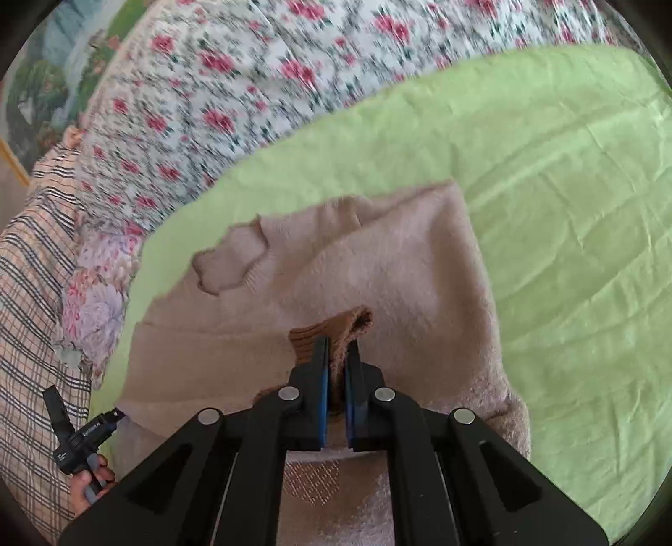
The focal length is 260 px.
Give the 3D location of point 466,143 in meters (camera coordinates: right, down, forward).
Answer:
(0.117, -0.121, 0.182)

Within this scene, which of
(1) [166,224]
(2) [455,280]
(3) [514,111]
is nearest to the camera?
(2) [455,280]

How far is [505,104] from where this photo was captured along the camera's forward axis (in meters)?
0.176

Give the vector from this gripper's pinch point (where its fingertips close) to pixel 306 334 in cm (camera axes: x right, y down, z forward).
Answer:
(-1.6, -0.8, 1.0)

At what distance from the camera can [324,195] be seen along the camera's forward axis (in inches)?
10.14

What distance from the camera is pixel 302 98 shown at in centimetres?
28.2

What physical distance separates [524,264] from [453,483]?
0.130 m

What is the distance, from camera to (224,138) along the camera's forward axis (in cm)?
33.1

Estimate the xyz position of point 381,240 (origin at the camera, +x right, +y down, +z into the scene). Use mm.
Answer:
(32, -27, 168)

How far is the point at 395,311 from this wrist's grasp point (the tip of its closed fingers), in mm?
45

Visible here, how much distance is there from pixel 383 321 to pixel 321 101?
295 mm

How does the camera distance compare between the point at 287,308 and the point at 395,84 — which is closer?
the point at 287,308

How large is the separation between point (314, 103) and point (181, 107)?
0.668ft

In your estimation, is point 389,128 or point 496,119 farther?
point 389,128

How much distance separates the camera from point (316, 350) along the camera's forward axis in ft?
0.337

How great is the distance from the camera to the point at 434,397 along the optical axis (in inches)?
4.27

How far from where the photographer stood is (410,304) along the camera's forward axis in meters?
0.147

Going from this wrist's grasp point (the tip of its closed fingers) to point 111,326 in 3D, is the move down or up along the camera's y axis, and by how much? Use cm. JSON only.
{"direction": "down", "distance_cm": 6.9}

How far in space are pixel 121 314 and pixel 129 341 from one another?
0.436 ft

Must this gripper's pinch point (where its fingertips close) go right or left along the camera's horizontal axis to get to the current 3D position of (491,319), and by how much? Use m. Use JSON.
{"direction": "right", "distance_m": 0.079}

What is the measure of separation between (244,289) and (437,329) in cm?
18.6

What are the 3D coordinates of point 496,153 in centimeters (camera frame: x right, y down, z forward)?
(13.5, -10.6, 16.4)

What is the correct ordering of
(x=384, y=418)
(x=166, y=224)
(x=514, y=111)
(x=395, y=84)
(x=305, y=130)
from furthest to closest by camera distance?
(x=166, y=224) > (x=305, y=130) > (x=395, y=84) > (x=514, y=111) > (x=384, y=418)

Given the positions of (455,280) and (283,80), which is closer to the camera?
(455,280)

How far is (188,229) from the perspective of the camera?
37.5cm

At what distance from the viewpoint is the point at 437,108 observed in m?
0.209

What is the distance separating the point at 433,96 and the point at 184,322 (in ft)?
1.270
